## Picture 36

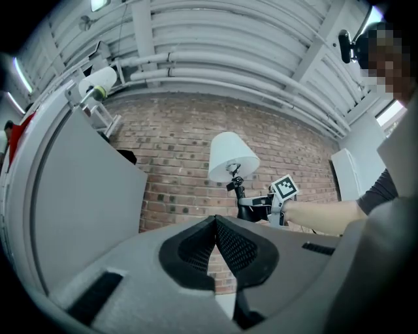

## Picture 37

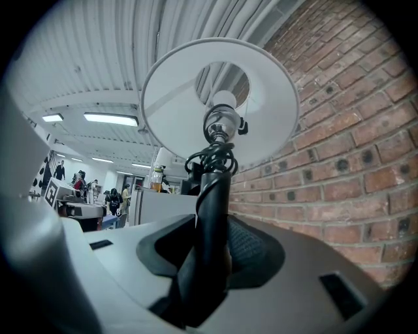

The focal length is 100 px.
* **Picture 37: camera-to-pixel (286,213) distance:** 283 mm
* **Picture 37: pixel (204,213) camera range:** 95 mm
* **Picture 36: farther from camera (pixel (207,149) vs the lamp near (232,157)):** Pixel (207,149)
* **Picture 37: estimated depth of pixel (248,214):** 464 mm
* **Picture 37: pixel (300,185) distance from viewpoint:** 258 mm
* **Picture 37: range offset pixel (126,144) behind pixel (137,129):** 626 mm
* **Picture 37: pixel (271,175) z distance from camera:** 377 mm
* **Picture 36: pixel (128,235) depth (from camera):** 311 mm
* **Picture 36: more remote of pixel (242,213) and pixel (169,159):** Pixel (169,159)
